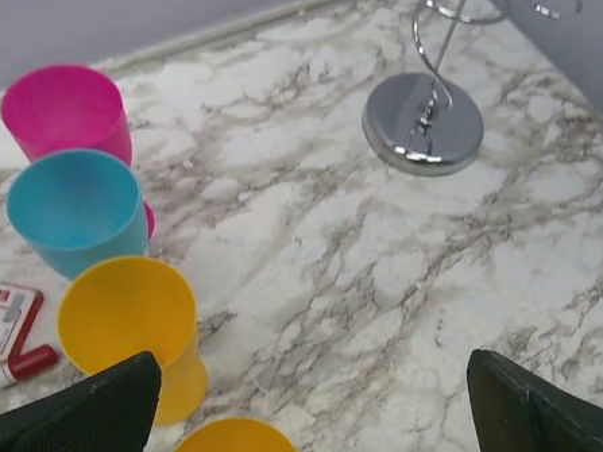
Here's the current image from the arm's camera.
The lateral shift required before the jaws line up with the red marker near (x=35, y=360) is 25.1 cm to the left.
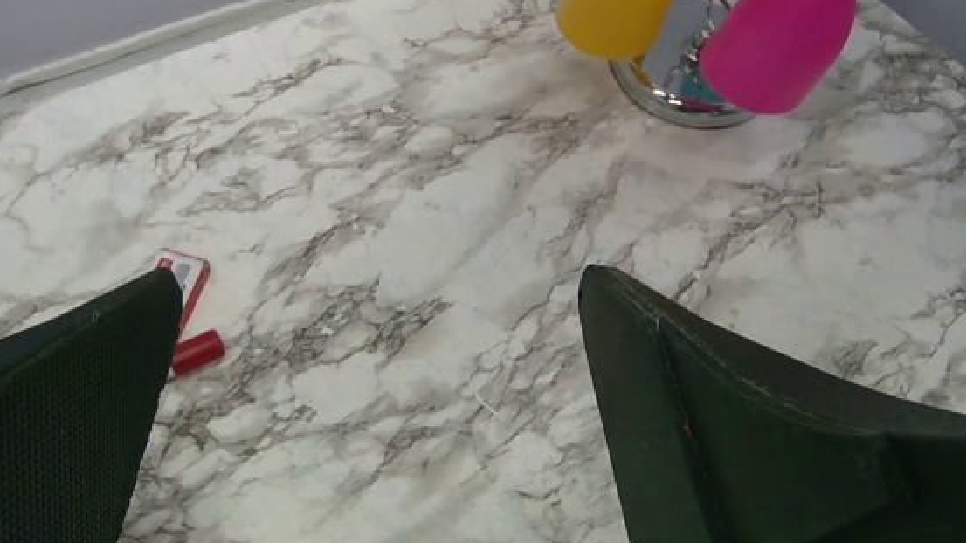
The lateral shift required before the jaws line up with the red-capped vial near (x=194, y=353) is 13.7 cm to the left.
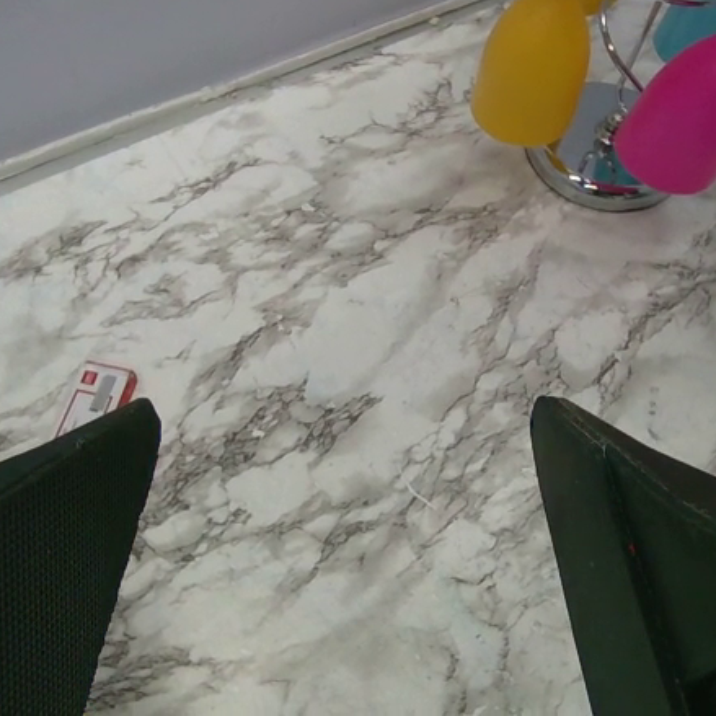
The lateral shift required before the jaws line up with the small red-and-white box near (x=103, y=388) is 18.2 cm to the left.
